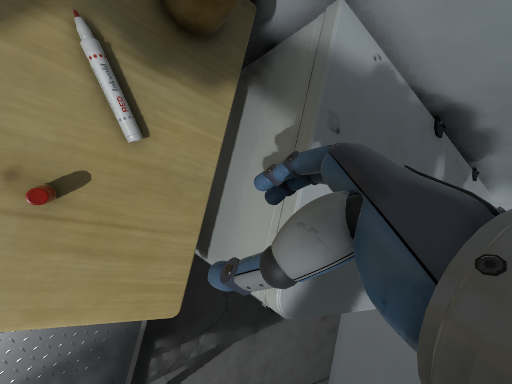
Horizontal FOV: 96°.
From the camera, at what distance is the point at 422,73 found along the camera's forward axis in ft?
1.38

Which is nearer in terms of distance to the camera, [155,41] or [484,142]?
[155,41]

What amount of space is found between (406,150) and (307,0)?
0.30 meters

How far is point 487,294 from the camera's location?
37 mm

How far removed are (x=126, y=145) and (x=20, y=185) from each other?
9.8 cm

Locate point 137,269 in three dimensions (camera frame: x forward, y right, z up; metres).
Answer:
(0.274, -0.142, -0.093)

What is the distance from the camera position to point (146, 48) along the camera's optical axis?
0.27 meters

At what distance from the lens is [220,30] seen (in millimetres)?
319

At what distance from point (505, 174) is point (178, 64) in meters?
1.06

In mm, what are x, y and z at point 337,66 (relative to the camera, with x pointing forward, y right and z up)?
(293, 105, 161)

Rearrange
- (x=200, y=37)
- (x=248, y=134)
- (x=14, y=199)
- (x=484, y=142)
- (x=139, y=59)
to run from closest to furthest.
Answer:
(x=14, y=199) < (x=139, y=59) < (x=200, y=37) < (x=248, y=134) < (x=484, y=142)

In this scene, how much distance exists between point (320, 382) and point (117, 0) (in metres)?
2.36

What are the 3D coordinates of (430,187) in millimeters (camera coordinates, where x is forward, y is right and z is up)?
(63, 49, 1)

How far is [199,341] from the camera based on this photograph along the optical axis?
1147 millimetres

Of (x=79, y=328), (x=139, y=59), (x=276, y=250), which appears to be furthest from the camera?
(x=79, y=328)

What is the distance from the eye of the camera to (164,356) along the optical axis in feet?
3.44

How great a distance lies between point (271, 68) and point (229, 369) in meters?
1.49

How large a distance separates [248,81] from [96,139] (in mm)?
301

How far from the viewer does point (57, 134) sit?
224 millimetres

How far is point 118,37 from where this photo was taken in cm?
24.9

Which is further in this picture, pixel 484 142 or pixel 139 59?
pixel 484 142

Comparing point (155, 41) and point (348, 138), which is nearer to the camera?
point (155, 41)

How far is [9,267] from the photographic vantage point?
21.0 centimetres
